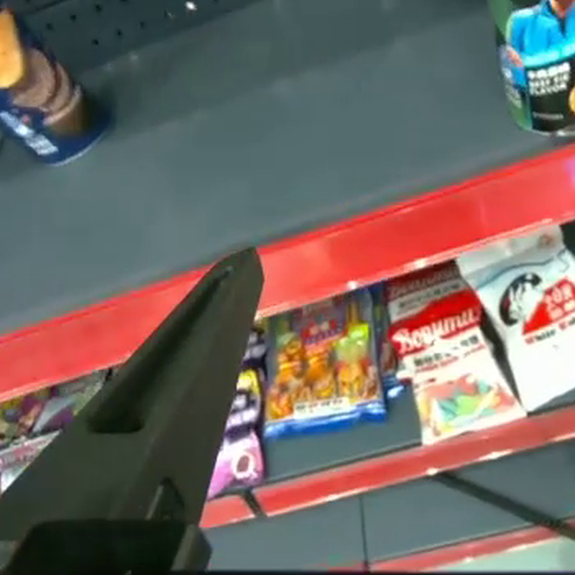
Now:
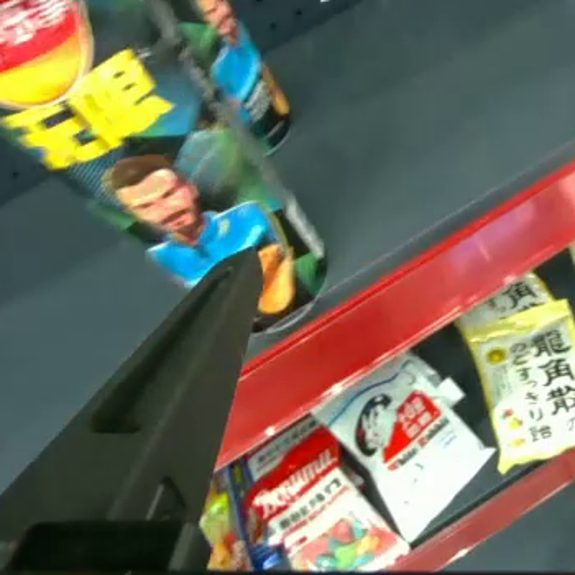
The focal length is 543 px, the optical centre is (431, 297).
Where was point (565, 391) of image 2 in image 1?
out of view
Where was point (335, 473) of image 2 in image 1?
[475, 332]
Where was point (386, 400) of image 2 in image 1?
[536, 279]
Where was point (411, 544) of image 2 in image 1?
[529, 412]
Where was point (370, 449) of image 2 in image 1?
[511, 319]
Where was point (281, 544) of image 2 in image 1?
[410, 379]
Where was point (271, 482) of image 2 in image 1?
[412, 324]
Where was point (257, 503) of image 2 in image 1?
[395, 339]
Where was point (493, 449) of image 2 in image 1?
out of view
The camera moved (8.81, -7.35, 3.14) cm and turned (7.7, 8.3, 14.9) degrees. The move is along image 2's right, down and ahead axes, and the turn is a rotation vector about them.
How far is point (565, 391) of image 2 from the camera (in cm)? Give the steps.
Match in image 1: out of view, so can't triangulate
Estimated depth ~ 61.8 cm
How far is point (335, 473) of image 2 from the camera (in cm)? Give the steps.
Match in image 1: (475, 332)
Lens distortion: small
Corrected for the turn = (475, 332) rotated by (-7.7, -8.3, -14.9) degrees = (414, 403)
Shift in x = 414 - 335 = 79 px
Pixels from centre = 414 - 431 = -17 px
Depth = (focal length * move right - pixels from centre * move ahead) / shift = (543 * 8.81 - (-17) * 3.14) / 79 = (4783.83 - (-53.38)) / 79 = 4837.21 / 79 = 61.2 cm
